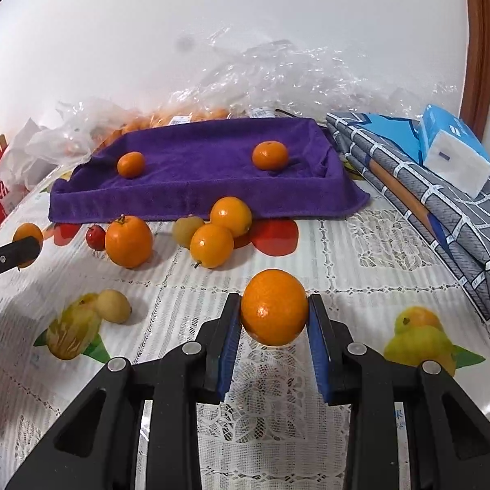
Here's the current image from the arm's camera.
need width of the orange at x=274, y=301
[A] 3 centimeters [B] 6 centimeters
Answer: [A]
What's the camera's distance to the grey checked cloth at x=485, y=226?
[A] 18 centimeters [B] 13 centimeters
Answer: [A]
